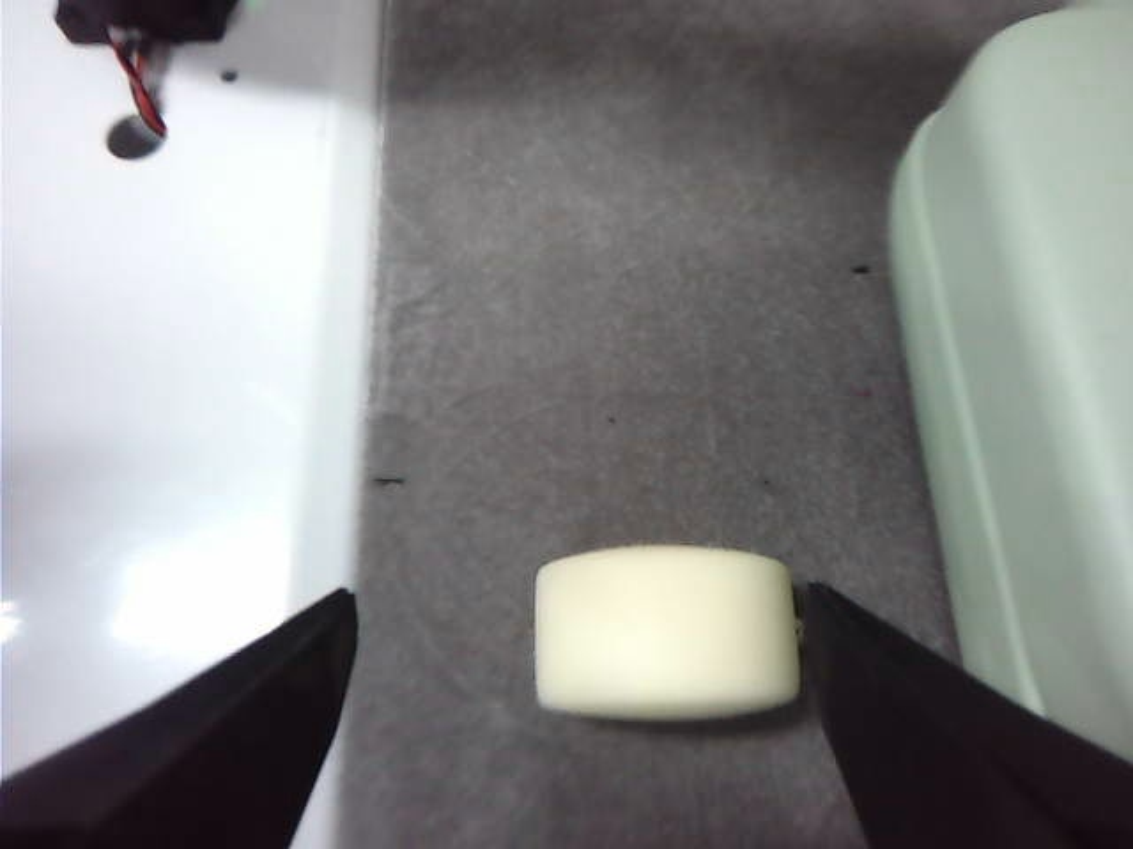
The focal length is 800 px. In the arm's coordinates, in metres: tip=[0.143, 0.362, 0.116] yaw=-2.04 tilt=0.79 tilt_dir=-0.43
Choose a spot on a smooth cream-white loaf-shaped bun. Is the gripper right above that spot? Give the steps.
Smooth cream-white loaf-shaped bun: pixel (664, 630)
Going straight down, the gripper lands at: (590, 661)
Offset right in the picture ≈ 0.016 m
Offset up in the picture ≈ 0.007 m
Picture right, in the arm's axes = (cos(yaw), sin(yaw)) = (cos(-2.04), sin(-2.04)) = (-0.452, -0.892)
Picture up, in the arm's axes = (-sin(yaw), cos(yaw)) = (0.892, -0.452)
Move = offset right * picture right + offset up * picture up = 0.016 * (-0.452, -0.892) + 0.007 * (0.892, -0.452) = (-0.001, -0.017) m
Target = tip + move = (0.143, 0.362) + (-0.001, -0.017) = (0.142, 0.345) m
Distance to move = sqrt((-0.001)^2 + (-0.017)^2) = 0.017 m
Lined up (within 0.02 m)? 0.017 < 0.02, so yes
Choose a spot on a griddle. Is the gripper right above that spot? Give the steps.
Griddle: pixel (1036, 354)
Going straight down, the gripper lands at: (590, 661)
Offset right in the picture ≈ 0.082 m
Offset up in the picture ≈ 0.049 m
Picture right, in the arm's axes = (cos(yaw), sin(yaw)) = (cos(-2.04), sin(-2.04)) = (-0.452, -0.892)
Picture up, in the arm's axes = (-sin(yaw), cos(yaw)) = (0.892, -0.452)
Move = offset right * picture right + offset up * picture up = 0.082 * (-0.452, -0.892) + 0.049 * (0.892, -0.452) = (0.007, -0.095) m
Target = tip + move = (0.143, 0.362) + (0.007, -0.095) = (0.150, 0.267) m
Distance to move = sqrt(0.007^2 + (-0.095)^2) = 0.095 m
Lined up (within 0.02 m)? 0.095 >= 0.02, so no
